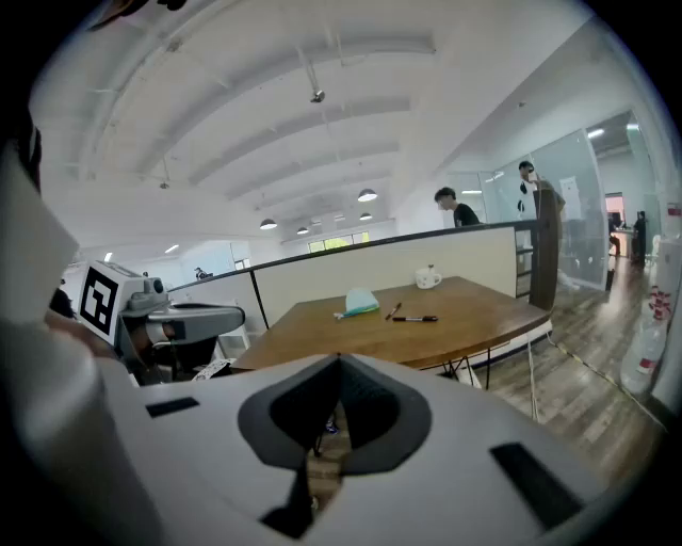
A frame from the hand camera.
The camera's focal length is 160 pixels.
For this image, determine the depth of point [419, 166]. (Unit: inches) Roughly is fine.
123 in
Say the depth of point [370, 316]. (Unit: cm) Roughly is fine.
61 cm
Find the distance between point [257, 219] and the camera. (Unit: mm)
5141 mm
